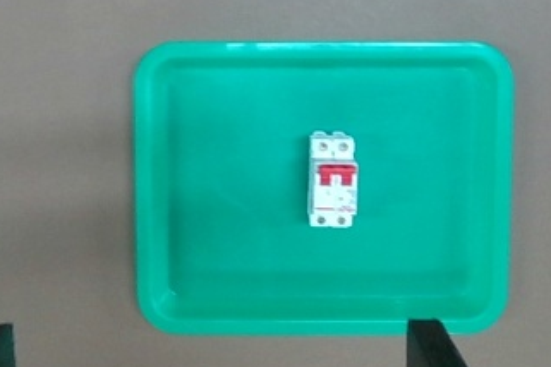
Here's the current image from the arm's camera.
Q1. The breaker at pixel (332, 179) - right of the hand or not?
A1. Yes

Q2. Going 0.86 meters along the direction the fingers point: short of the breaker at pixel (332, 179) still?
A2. No

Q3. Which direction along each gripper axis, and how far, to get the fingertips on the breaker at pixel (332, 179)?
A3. Right by 0.078 meters, down by 0.057 meters, forward by 0.380 meters

